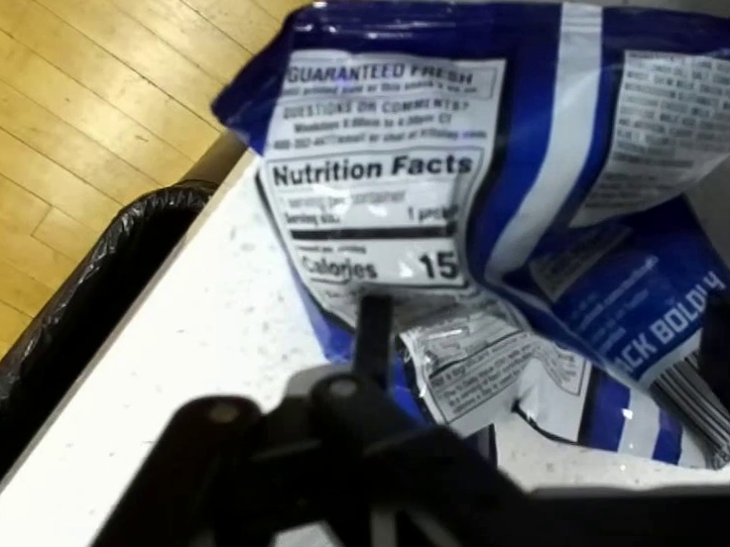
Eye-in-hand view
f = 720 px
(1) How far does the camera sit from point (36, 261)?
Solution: 44 inches
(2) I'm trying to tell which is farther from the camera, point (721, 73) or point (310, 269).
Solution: point (310, 269)
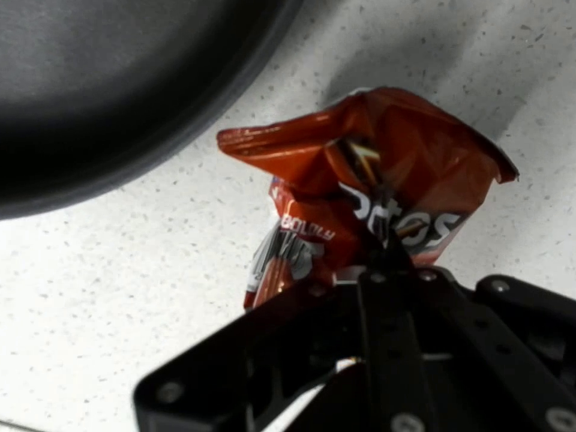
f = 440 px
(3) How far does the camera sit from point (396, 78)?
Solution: 8 inches
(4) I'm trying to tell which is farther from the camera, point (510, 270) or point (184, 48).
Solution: point (510, 270)
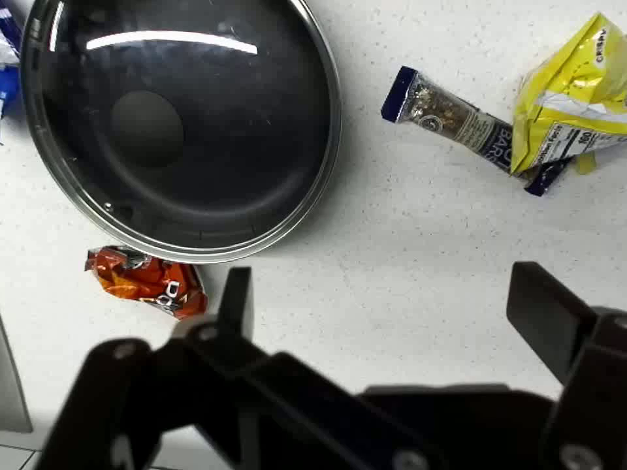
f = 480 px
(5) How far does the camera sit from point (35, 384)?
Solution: 25 inches
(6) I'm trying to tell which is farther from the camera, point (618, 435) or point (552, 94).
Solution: point (552, 94)
